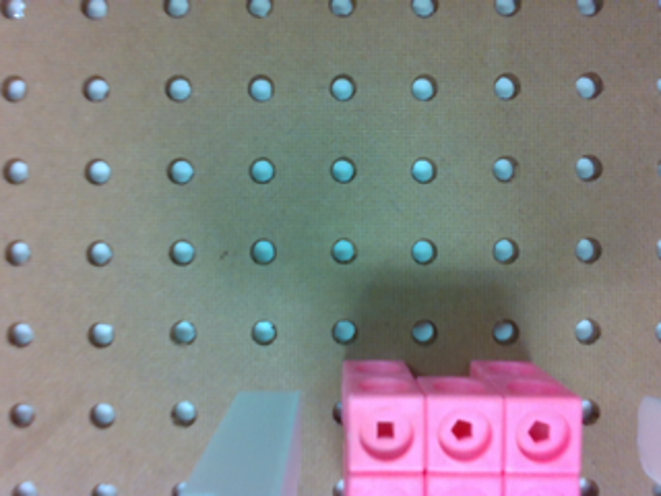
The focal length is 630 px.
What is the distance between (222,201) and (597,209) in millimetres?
115

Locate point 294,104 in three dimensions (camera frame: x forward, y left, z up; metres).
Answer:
(0.194, 0.012, 0.044)

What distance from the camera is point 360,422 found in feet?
0.516

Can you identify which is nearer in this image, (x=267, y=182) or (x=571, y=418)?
(x=571, y=418)

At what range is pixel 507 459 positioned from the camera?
157 mm

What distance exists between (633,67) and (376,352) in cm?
11.7

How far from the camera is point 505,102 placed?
7.66 inches

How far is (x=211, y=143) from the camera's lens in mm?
194

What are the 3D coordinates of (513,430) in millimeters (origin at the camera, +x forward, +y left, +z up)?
(157, -45, -45)

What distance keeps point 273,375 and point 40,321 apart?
2.88 inches

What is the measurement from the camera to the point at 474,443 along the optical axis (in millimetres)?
158

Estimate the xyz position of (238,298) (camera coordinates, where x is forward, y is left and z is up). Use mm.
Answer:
(196, 29, -16)

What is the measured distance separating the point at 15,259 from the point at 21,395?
0.042 metres

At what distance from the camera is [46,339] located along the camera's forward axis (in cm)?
19.6

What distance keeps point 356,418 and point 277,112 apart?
9.4 cm

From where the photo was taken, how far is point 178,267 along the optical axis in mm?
195

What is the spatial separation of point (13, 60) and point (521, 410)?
0.579 feet

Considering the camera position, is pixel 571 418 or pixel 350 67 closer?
pixel 571 418

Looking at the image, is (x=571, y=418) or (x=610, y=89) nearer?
(x=571, y=418)

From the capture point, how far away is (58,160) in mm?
194

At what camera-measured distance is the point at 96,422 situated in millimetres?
197
